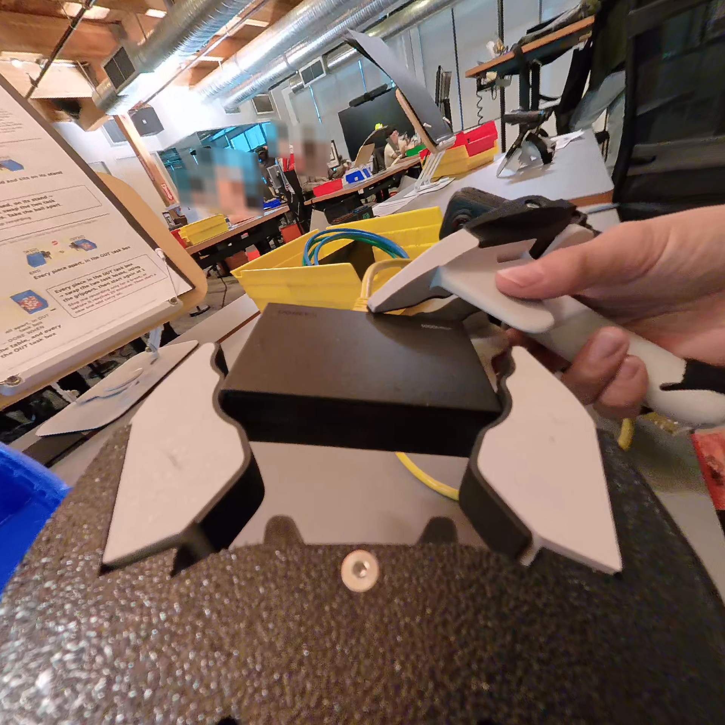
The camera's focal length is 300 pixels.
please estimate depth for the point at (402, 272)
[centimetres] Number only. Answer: 13
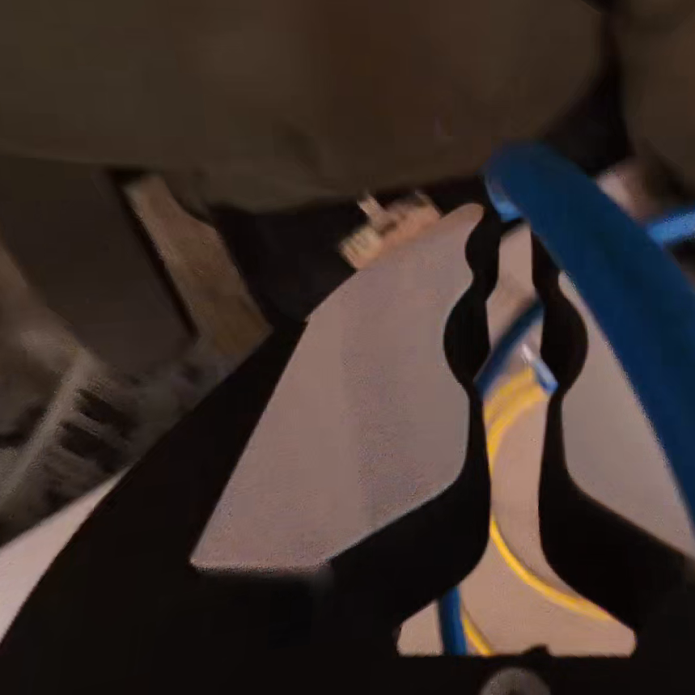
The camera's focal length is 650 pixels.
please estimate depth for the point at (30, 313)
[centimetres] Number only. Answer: 145
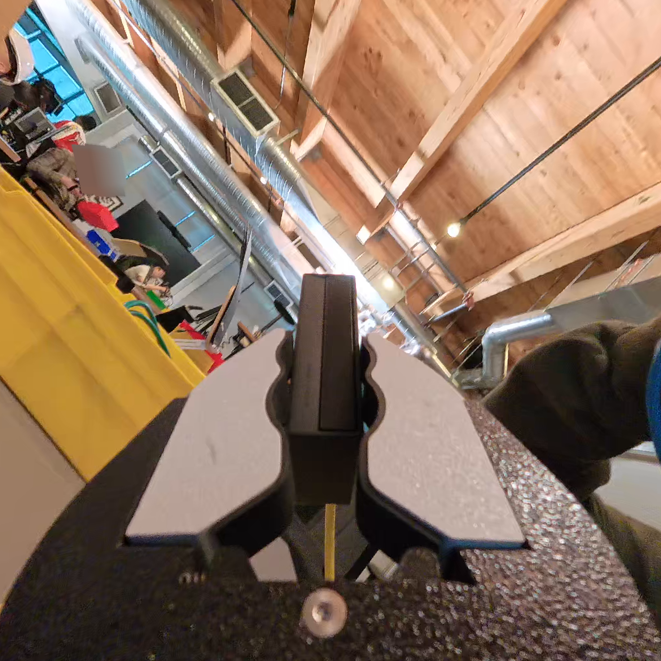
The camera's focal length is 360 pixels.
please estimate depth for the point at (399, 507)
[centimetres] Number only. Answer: 6
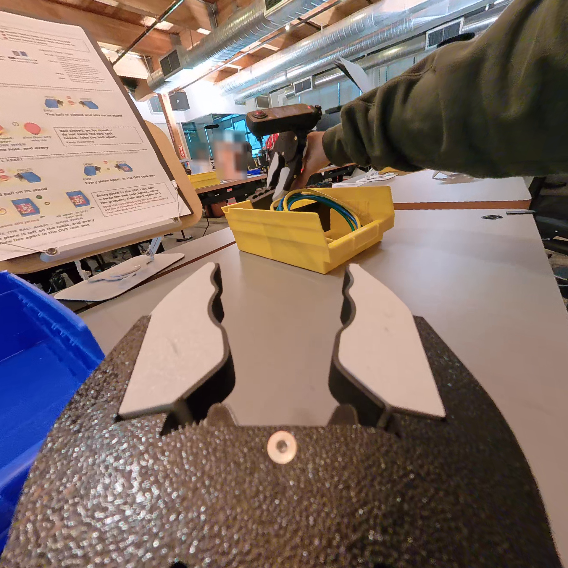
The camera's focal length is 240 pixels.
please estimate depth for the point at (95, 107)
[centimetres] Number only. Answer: 44
